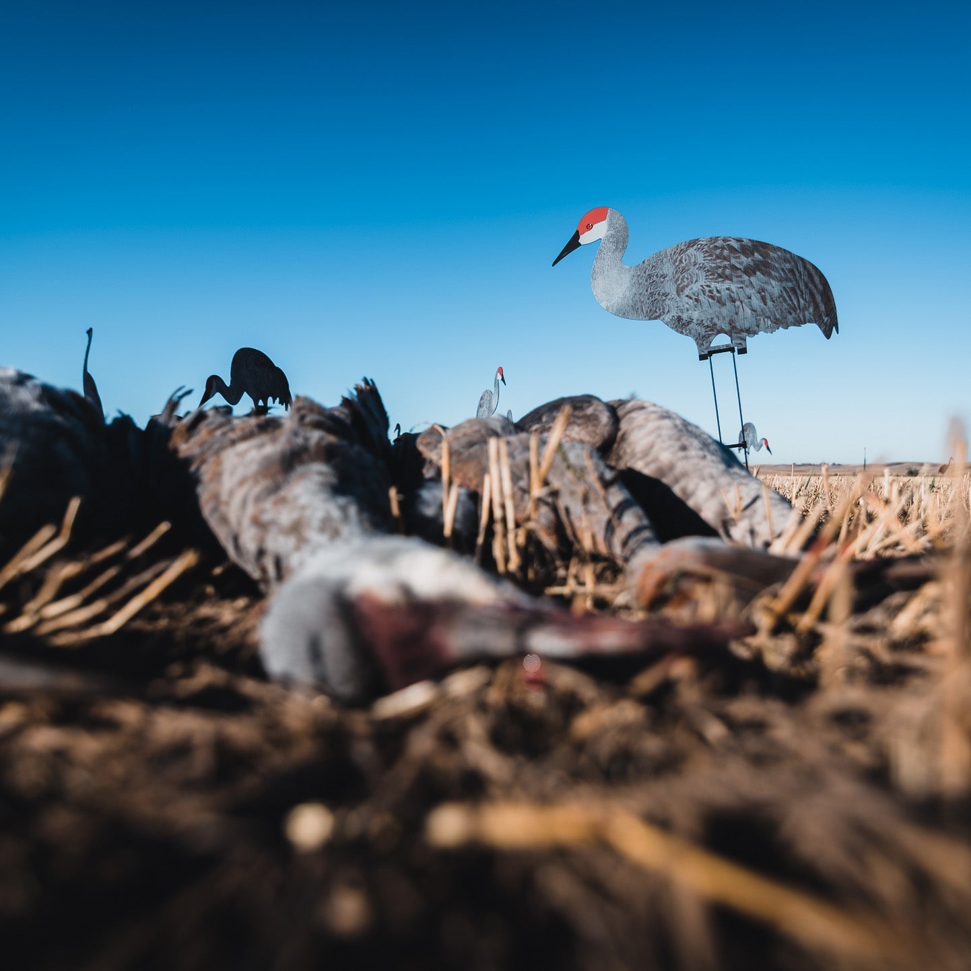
I'm wondering how far the surface at <118, 823> is from the standing crane decoy at <706, 283>. Tell me briefly.
Answer: Approximately 1935 millimetres.
From where this photo was taken, how far away is the standing crane decoy at <706, 283>? Tell me briefly.
Answer: I'd say 2060 millimetres.
What distance is the surface at <667, 264> from the camera at? Tell me briefly.
Answer: I'd say 2126 millimetres.
For this image, determine the depth of the surface at <118, 823>. Tell me briefly.
Answer: I'd estimate 520 millimetres.
Now find how far the surface at <667, 264> is from the surface at <352, 524>. Tell me briefly.
Answer: Best guess: 1703 millimetres.
Say the depth of the surface at <352, 524>. Tell me briefly.
Answer: 695 millimetres.
